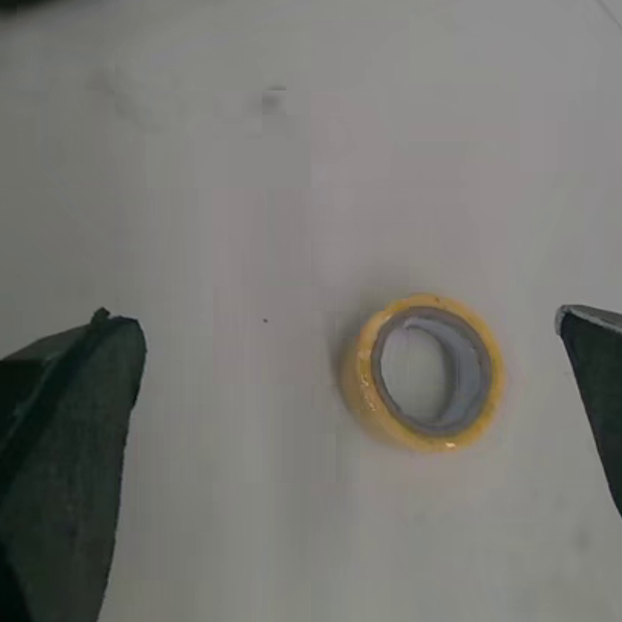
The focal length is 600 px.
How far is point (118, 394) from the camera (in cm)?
8.9
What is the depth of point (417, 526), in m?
0.179
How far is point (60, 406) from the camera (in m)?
0.067
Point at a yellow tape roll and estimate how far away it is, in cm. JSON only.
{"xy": [445, 319], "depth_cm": 18.3}
